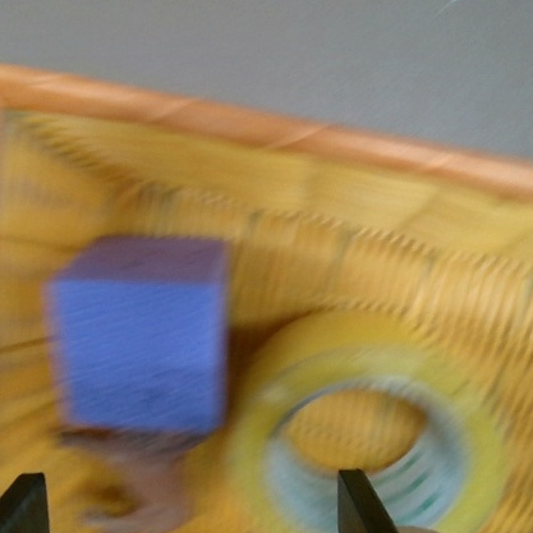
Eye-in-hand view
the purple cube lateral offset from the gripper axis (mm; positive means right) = -20
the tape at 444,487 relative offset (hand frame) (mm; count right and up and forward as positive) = [+103, -25, +40]
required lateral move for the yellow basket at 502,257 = right
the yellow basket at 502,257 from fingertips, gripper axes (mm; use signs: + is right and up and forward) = [+127, +72, +49]
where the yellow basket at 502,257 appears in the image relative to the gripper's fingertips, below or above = above
